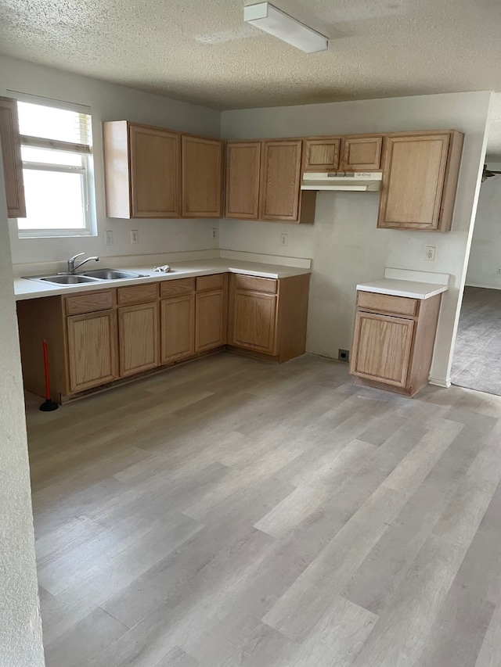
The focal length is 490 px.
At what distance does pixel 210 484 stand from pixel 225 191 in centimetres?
321

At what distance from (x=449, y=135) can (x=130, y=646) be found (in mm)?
3786

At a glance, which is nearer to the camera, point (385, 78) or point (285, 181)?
point (385, 78)

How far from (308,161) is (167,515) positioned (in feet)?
10.8

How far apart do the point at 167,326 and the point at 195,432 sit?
1231mm

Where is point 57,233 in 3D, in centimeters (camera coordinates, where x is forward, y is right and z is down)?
(392, -154, -80)

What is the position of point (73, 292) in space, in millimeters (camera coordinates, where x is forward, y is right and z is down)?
(3381, -1218, -285)

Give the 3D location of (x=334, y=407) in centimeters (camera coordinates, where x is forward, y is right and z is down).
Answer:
(380, 65, 57)

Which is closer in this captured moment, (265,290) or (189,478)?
(189,478)

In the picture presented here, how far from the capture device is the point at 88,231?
13.6 feet

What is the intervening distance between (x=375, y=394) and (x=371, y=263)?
4.07 ft

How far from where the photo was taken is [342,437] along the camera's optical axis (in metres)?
3.31

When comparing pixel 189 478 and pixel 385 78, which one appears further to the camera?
pixel 385 78

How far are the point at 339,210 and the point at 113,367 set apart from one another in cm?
251

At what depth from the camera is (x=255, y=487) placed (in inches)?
106

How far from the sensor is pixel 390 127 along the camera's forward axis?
4.20m

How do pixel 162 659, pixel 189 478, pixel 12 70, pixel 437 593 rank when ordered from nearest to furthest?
pixel 162 659 → pixel 437 593 → pixel 189 478 → pixel 12 70

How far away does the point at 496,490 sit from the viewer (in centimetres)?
275

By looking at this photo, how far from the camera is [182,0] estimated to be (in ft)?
7.54

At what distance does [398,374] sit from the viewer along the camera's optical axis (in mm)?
3971

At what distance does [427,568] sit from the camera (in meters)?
2.14

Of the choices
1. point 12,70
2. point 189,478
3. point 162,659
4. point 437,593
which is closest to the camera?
point 162,659

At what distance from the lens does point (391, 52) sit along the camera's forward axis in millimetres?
2930
